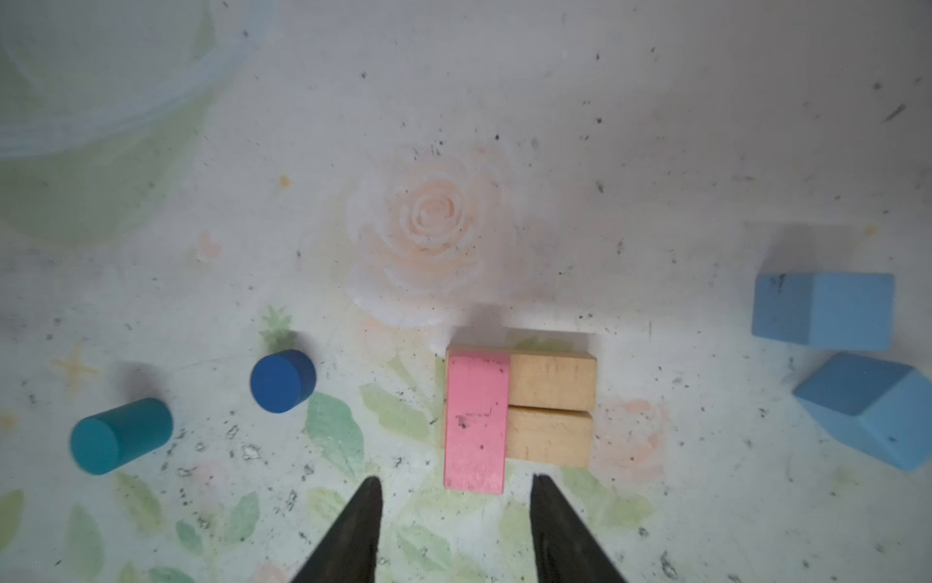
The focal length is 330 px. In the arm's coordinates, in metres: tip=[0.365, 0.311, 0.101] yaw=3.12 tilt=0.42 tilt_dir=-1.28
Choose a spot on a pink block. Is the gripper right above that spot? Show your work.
Pink block: at (477, 371)
Going straight down, the gripper lands at: (469, 416)
Offset right in the image: about 0.004 m
Offset up in the image: about 0.020 m
Image right, in the arm's axes = (cos(yaw), sin(yaw)) = (cos(3.12), sin(3.12)) = (-1.000, 0.022)
Image up, in the arm's axes = (-sin(yaw), cos(yaw)) = (-0.022, -1.000)
Move = offset right * image right + offset up * image up = 0.004 * (-1.000, 0.022) + 0.020 * (-0.022, -1.000) = (-0.004, -0.020) m
Goal = tip + move = (0.365, 0.311) + (-0.004, -0.020) = (0.361, 0.291) m
Length of the move = sqrt((-0.004)^2 + (-0.020)^2) = 0.02040 m
Lined up (within 0.02 m)? 0.02040 >= 0.02, so no
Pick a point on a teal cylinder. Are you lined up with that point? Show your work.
Teal cylinder: at (114, 436)
Going straight down, the gripper lands at: (469, 416)
Offset right in the image: about -0.187 m
Offset up in the image: about -0.016 m
Image right, in the arm's axes = (cos(yaw), sin(yaw)) = (cos(3.12), sin(3.12)) = (-1.000, 0.022)
Image up, in the arm's axes = (-sin(yaw), cos(yaw)) = (-0.022, -1.000)
Move = offset right * image right + offset up * image up = -0.187 * (-1.000, 0.022) + (-0.016) * (-0.022, -1.000) = (0.187, 0.012) m
Goal = tip + move = (0.365, 0.311) + (0.187, 0.012) = (0.552, 0.323) m
Length of the move = sqrt(0.187^2 + 0.012^2) = 0.187 m
Lined up (within 0.02 m)? 0.187 >= 0.02, so no
